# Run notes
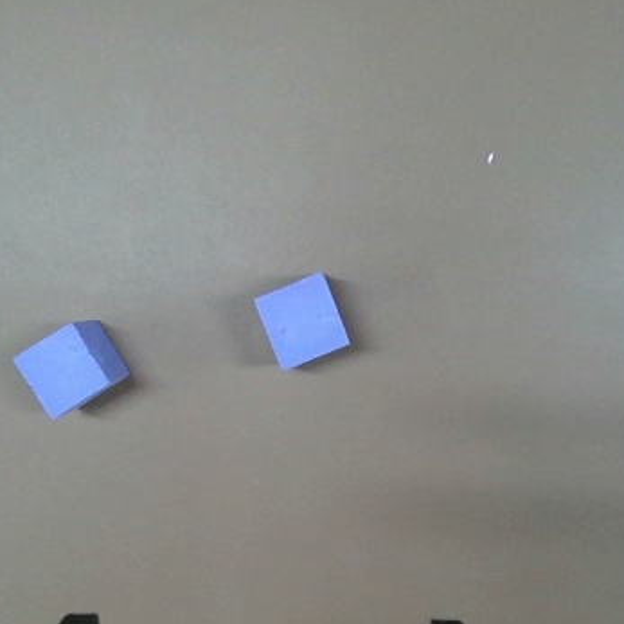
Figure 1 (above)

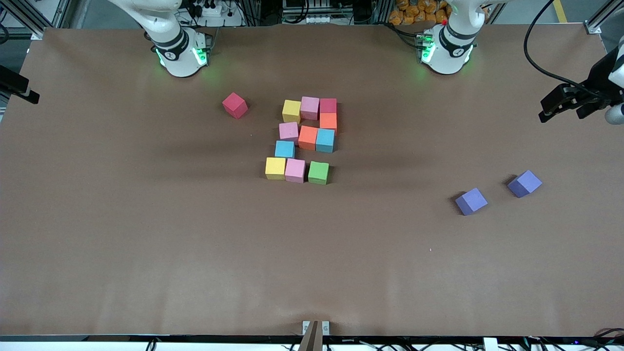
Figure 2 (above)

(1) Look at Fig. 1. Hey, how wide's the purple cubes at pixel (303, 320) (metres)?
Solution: The purple cubes at pixel (303, 320) is approximately 0.060 m in width.
